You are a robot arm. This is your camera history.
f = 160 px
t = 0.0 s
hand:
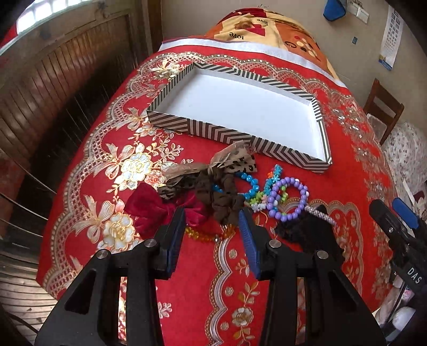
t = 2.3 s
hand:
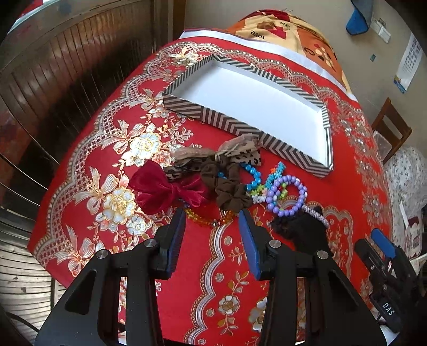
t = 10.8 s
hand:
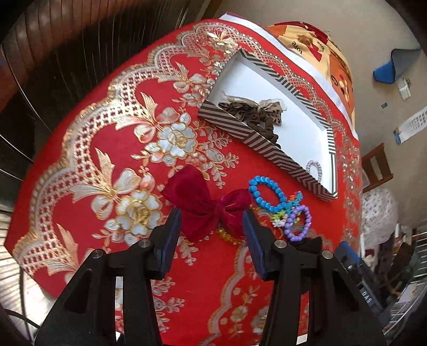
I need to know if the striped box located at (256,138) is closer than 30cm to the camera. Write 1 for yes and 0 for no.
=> 1
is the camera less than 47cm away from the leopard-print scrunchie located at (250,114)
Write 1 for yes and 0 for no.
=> 1
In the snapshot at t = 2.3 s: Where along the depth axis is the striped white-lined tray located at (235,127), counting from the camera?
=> 25.5cm.
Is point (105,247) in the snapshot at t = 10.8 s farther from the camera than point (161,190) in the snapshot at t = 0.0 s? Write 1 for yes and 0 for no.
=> 0
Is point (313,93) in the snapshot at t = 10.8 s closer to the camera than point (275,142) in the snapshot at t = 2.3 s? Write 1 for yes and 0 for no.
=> 0
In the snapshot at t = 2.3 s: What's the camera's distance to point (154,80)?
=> 32.5cm.
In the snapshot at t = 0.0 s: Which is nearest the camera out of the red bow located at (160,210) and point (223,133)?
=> The red bow located at (160,210).
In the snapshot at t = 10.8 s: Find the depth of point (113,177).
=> 16.3cm.
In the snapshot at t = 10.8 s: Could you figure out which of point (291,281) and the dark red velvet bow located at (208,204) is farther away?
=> The dark red velvet bow located at (208,204).
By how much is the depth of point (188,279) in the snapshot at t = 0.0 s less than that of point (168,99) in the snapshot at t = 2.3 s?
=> 9.1cm.
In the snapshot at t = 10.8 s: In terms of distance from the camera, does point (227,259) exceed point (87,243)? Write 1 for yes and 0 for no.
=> 1
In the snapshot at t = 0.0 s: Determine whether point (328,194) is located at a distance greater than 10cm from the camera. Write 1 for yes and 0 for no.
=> 1
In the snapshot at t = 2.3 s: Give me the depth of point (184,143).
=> 25.5cm.
